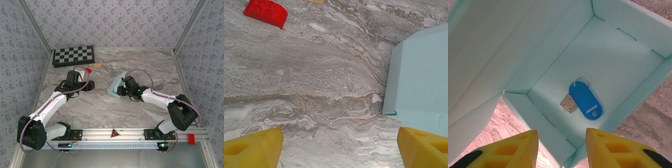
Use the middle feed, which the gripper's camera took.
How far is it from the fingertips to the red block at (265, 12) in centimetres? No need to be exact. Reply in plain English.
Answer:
About 23 cm from the red block at (265, 12).
